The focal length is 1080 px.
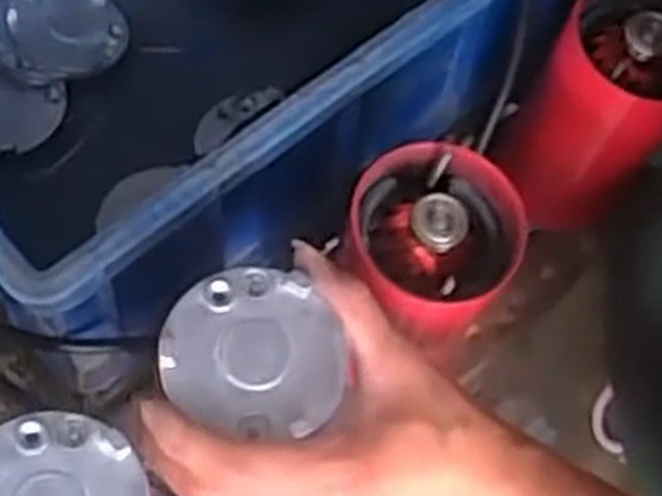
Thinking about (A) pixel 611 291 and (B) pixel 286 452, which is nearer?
(B) pixel 286 452

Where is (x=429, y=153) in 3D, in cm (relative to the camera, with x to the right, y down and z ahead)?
(4.5, -4.3, 49.4)

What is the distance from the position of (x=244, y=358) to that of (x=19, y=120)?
0.991 feet

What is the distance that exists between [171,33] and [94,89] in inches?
2.65

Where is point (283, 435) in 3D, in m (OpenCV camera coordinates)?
(-0.018, 0.072, 0.418)

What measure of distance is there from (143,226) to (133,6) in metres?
0.27

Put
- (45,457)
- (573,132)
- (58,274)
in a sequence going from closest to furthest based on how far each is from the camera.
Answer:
(45,457) → (58,274) → (573,132)

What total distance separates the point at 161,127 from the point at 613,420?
31.9cm

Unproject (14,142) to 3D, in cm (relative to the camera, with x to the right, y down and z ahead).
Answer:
(-19.2, -6.5, 65.0)

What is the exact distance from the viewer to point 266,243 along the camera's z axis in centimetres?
64.3

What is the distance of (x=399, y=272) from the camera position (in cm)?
49.7

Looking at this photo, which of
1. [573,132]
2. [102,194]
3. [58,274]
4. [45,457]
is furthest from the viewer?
[102,194]

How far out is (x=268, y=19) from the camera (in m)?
0.72

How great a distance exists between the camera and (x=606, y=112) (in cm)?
53.8

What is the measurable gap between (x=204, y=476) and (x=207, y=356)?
0.05m

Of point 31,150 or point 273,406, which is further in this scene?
point 31,150

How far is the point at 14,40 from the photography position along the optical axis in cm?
65.7

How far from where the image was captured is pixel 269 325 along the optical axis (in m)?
0.44

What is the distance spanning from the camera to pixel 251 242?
0.64 metres

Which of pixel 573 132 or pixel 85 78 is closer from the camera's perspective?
pixel 573 132

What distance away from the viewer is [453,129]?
0.68m

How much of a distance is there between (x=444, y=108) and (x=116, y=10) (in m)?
0.22

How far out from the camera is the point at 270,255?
0.65 metres
